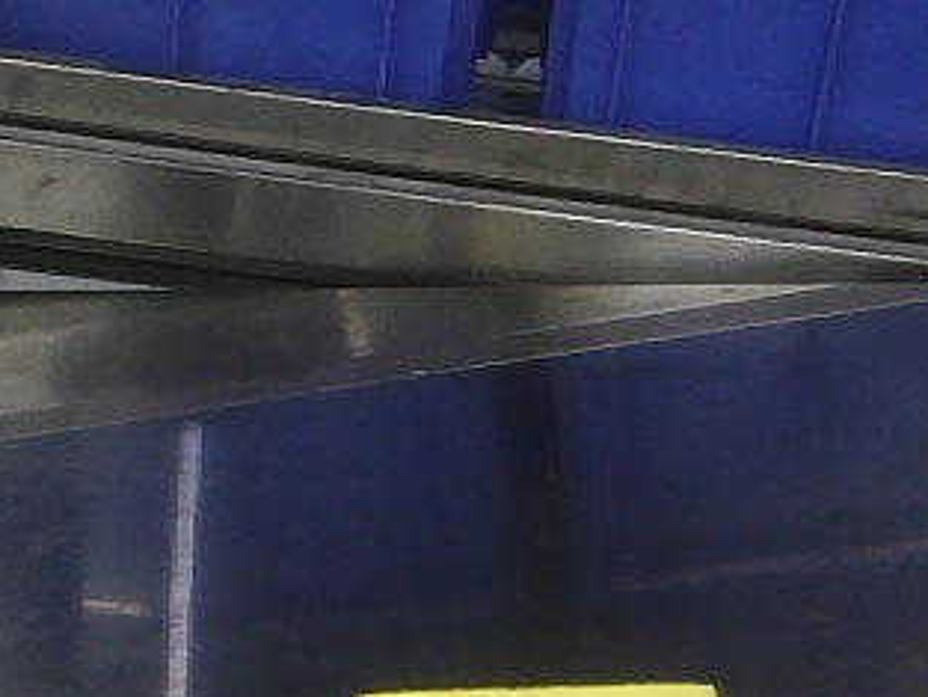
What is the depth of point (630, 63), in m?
0.703
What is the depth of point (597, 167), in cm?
69.3
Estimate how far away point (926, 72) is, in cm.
70.3
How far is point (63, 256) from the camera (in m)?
0.736
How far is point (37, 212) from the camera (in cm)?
65.7
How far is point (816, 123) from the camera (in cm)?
70.9
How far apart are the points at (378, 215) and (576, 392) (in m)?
0.136
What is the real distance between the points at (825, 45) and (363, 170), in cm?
22.8
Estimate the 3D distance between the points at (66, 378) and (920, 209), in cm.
41.3
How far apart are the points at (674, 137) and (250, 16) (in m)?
0.214
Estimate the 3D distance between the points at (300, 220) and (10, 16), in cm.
19.1
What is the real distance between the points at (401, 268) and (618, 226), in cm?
10.7
